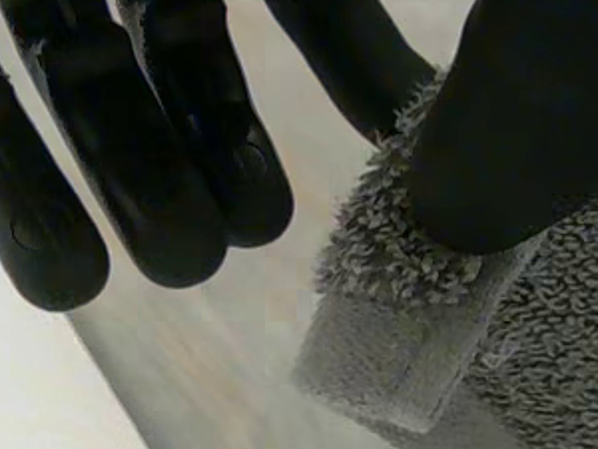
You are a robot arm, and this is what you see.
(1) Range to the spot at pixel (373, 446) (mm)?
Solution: 552
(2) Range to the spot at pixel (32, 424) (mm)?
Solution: 545
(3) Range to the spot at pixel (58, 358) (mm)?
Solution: 601
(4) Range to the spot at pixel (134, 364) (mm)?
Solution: 614
